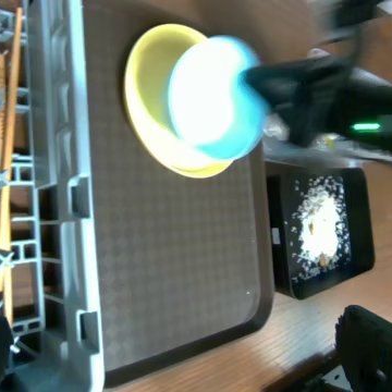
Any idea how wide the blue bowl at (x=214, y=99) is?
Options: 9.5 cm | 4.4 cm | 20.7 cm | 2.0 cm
9.5 cm

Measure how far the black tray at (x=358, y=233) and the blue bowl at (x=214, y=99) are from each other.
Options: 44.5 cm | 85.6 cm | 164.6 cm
44.5 cm

